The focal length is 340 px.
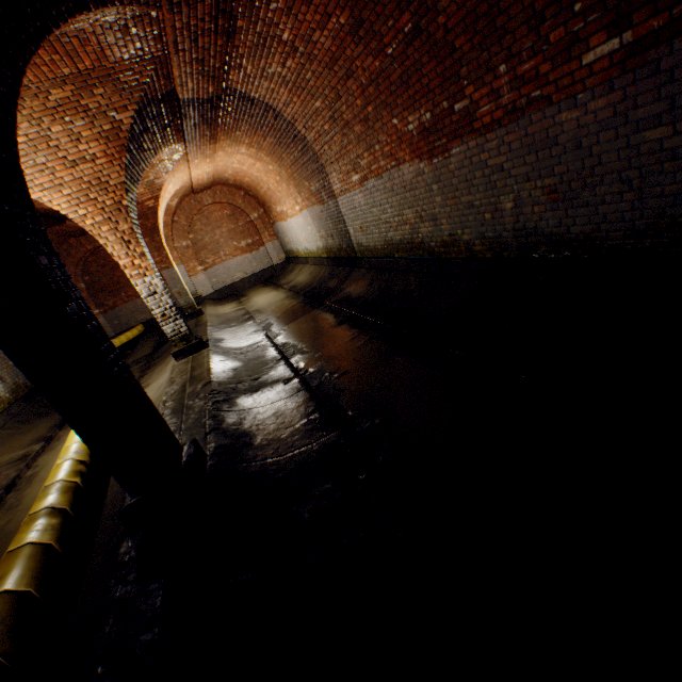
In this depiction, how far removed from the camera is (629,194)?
10.2 feet

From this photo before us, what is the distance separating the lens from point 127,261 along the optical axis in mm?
6598

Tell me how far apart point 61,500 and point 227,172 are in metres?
12.6

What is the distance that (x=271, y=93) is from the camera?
663cm

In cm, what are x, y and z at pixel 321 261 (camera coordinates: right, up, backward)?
(-70, 280, -1203)

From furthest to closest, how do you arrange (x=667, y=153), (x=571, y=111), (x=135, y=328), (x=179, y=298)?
(x=135, y=328), (x=179, y=298), (x=571, y=111), (x=667, y=153)

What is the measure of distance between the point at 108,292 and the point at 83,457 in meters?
14.0

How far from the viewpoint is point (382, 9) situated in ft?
13.1

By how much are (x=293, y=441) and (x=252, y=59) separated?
19.9ft

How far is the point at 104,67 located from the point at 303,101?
3.31 metres

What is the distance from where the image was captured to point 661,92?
8.56 feet

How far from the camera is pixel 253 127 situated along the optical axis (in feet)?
27.6

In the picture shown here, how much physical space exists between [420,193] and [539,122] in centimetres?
232

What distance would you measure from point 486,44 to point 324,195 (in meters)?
6.08

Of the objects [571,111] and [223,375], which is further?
[223,375]

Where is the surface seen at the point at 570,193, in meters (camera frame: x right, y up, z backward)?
(2.40, 1.54, -3.56)

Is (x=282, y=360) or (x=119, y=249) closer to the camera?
(x=282, y=360)

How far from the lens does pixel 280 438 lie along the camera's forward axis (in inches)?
148

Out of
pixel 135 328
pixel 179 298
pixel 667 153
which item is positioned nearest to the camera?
pixel 667 153

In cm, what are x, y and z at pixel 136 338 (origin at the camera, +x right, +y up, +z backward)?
(-971, 13, -1622)

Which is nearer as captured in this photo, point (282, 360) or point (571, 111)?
point (571, 111)

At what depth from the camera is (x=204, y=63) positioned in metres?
5.14

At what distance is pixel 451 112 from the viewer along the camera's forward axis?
4.35m
